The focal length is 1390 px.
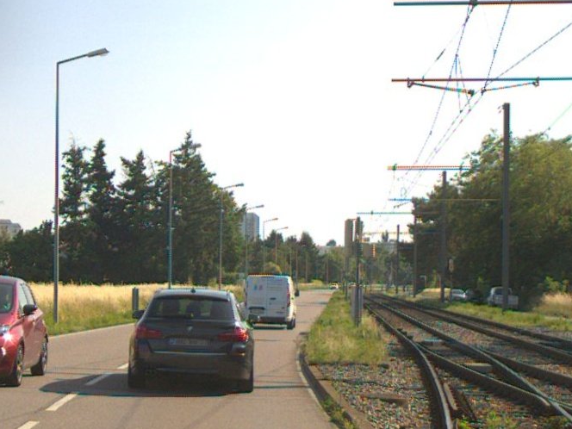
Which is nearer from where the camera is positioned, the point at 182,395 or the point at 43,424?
the point at 43,424

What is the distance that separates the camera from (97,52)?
44966 mm

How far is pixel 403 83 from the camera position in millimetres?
30206

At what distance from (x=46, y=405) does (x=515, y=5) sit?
1673 centimetres

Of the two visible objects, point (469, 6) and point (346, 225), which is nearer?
point (469, 6)

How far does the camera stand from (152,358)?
19.3m

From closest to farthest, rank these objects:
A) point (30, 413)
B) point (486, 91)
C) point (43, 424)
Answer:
1. point (43, 424)
2. point (30, 413)
3. point (486, 91)

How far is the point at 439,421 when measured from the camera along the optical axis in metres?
17.5

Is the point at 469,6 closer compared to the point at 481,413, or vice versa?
the point at 481,413

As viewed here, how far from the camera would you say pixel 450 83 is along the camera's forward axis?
30.1 m

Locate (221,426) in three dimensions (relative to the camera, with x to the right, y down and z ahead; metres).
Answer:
(-0.69, 2.20, 15.00)

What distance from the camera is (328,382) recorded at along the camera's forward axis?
71.4 feet

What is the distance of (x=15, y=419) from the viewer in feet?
49.4

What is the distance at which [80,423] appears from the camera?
48.6 ft

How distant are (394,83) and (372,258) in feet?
48.5

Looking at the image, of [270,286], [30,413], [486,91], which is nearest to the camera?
[30,413]

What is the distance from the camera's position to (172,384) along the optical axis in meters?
21.5

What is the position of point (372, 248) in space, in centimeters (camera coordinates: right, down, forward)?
(272, 104, 4443)

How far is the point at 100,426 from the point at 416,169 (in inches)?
2403

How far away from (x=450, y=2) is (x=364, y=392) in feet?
40.2

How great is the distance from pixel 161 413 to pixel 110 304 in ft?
148

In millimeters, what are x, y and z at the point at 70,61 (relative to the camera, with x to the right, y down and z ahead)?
(-7050, -4749, 45245)

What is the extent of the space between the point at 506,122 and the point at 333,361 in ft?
161
